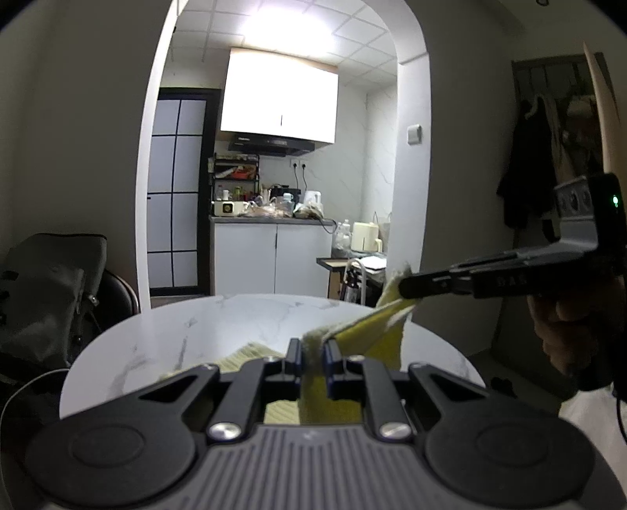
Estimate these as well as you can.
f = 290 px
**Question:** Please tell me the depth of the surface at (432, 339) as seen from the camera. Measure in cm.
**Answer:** The surface at (432, 339) sits 46cm from the camera.

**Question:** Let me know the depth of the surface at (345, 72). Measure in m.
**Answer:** Seen from the camera, the surface at (345, 72) lies at a depth of 2.26m.

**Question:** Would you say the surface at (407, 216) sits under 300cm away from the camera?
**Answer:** Yes.

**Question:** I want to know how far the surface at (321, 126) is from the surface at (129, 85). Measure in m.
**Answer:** The estimated distance from the surface at (129, 85) to the surface at (321, 126) is 1.86m.

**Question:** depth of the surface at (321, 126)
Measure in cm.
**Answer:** From where the picture was taken, the surface at (321, 126) is about 223cm away.

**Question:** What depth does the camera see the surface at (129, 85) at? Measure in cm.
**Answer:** Measured from the camera, the surface at (129, 85) is 63cm away.

